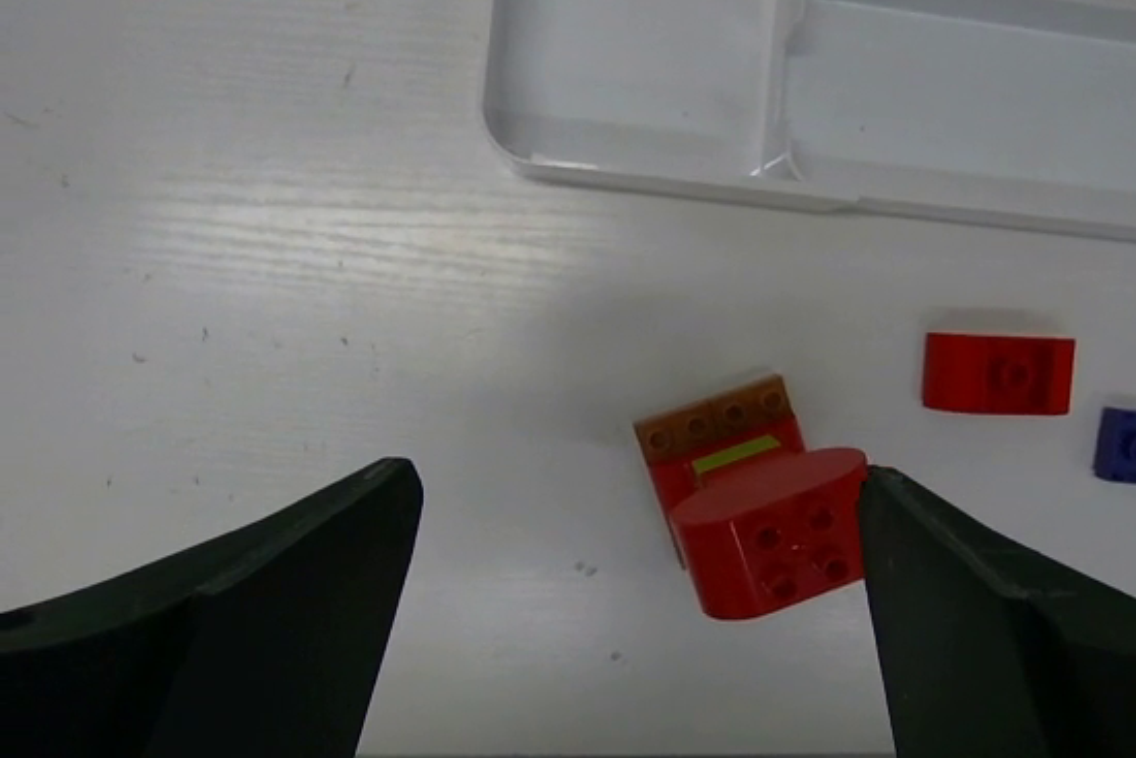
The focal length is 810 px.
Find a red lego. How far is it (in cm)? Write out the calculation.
Pixel: (975, 372)
Edge pixels: (924, 372), (1070, 378)
Size in the image = √((1070 − 924)² + (378 − 372)²) = 146 px
Real size ≈ 5.9 cm
Depth = focal length × real size ÷ size in the image = 810 × 5.9 ÷ 146 = 32.7 cm
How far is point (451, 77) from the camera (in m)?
0.305
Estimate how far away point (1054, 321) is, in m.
0.345
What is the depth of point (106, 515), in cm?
31.0
